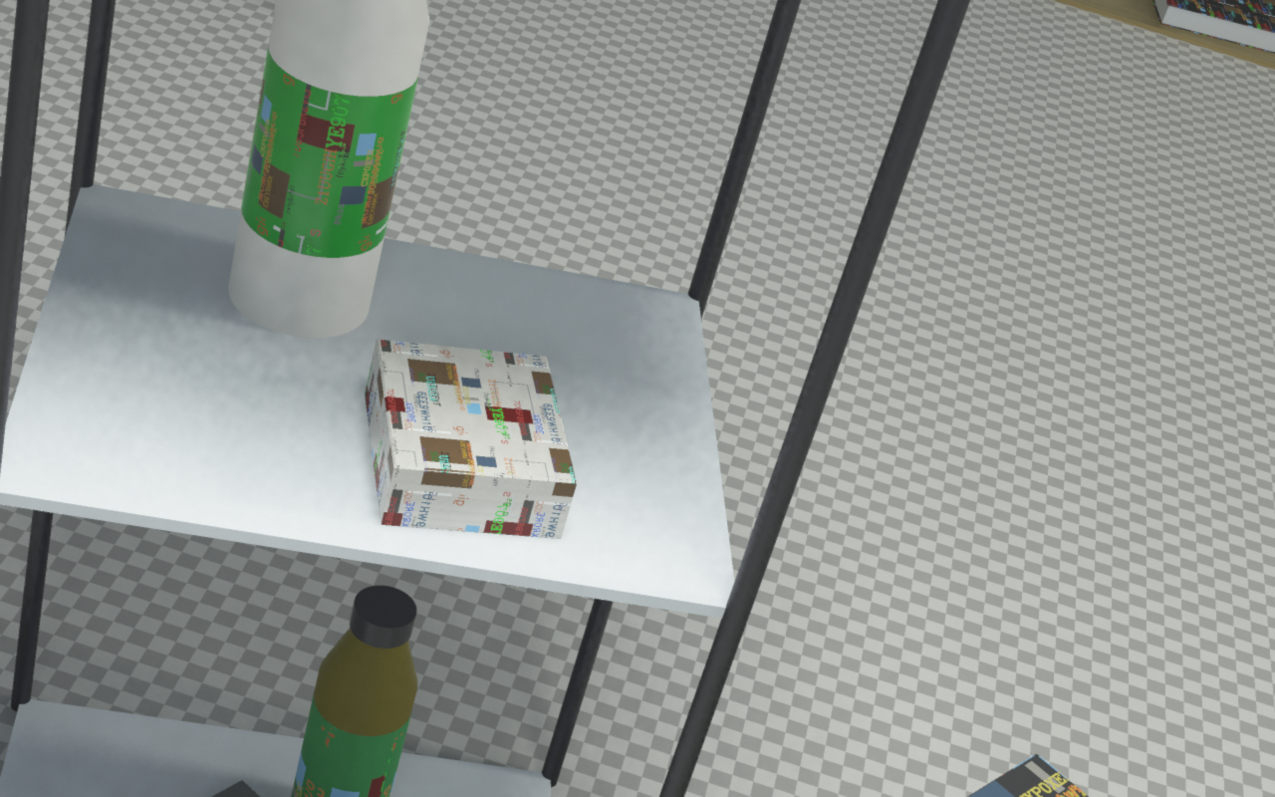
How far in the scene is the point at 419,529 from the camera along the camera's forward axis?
836 millimetres

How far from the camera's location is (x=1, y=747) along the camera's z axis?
1124 millimetres

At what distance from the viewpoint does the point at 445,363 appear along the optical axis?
2.880ft

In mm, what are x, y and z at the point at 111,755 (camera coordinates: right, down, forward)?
(-268, 182, 1130)

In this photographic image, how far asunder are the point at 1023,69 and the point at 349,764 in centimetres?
128.8

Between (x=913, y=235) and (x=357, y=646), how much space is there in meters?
0.882

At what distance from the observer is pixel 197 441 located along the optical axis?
0.846 metres

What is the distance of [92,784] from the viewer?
1111 millimetres

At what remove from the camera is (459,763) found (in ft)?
3.892

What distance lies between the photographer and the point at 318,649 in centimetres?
124.0

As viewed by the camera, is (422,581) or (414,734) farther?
(422,581)

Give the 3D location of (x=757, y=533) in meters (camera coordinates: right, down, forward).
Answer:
(0.044, 0.050, 0.818)

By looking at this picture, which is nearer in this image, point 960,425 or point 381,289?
point 381,289

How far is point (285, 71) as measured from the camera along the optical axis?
0.858 metres

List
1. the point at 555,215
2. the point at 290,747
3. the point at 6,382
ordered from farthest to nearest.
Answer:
the point at 555,215 > the point at 290,747 > the point at 6,382

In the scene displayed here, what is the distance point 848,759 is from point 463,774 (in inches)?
9.16

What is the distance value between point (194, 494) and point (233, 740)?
0.371m
